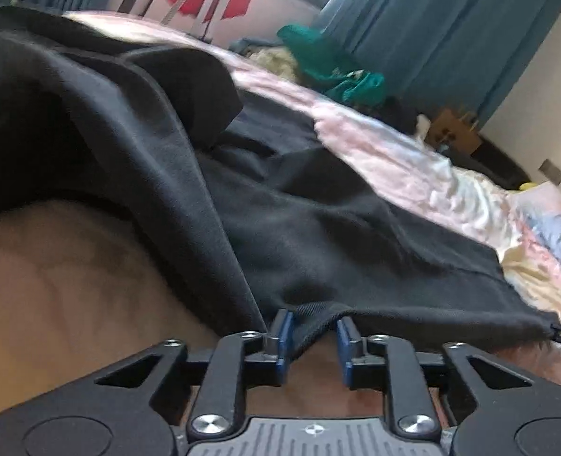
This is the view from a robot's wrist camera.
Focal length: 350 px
What's the camera's distance to the spot at 176,224? Answer in a sentence. -> I'd estimate 16.1 cm.
Is the spot at 492,411 further back in the scene than the spot at 252,61? -> no
Depth reading at the spot at 44,189? Tell me briefly. -> 19.0 cm or so.
For this image, determine the depth of the spot at 155,2. Tell me briefly. -> 109.8 cm or so.
Judging from the image, how far is the spot at 534,64 from the spot at 155,2? Tell me briefly. -> Roughly 220.3 cm in a straight line.
Quick one: depth of the spot at 315,64? Tell me briefly. -> Maybe 151.5 cm.
In this picture, how far from the camera is the spot at 534,64? Answer in a sentence. -> The depth is 166.5 cm.
